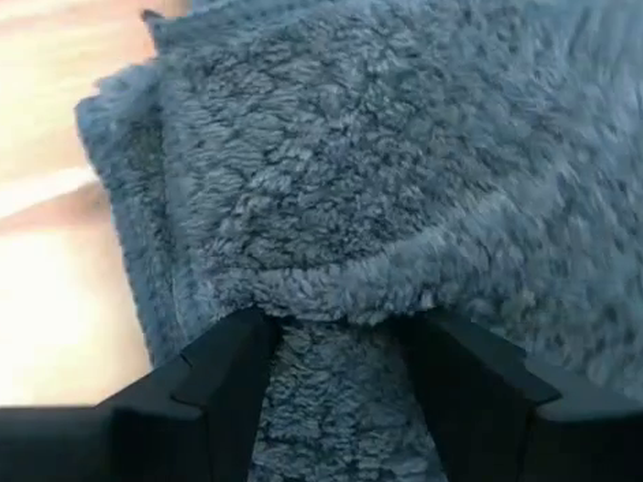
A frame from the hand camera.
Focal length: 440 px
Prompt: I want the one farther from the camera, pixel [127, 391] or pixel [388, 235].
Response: pixel [388, 235]

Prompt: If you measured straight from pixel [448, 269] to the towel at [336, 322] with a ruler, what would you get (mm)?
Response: 28

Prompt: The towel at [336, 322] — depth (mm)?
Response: 101

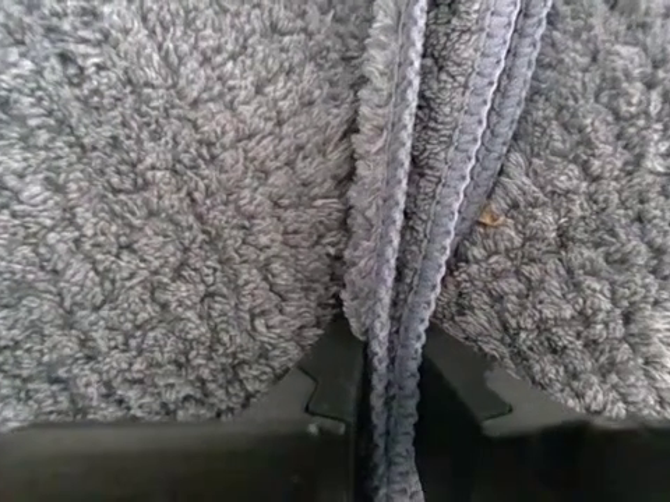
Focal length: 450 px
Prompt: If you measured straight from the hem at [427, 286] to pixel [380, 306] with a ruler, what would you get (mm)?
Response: 10

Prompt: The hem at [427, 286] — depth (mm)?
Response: 85

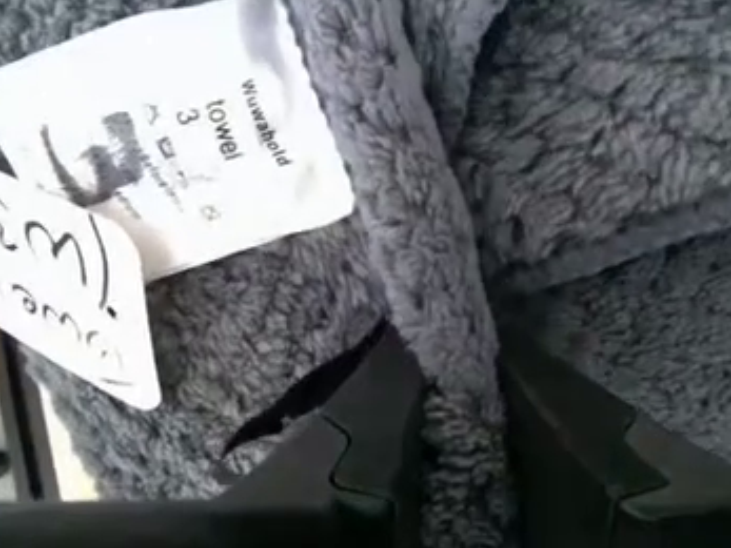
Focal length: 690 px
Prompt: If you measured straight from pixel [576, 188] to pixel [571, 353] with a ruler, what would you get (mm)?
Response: 30

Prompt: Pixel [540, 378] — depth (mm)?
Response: 84

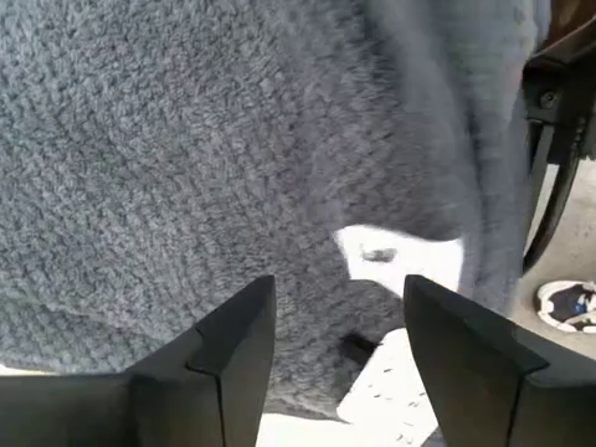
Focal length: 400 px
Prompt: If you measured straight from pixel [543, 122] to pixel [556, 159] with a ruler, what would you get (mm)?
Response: 17

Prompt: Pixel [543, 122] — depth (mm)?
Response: 164

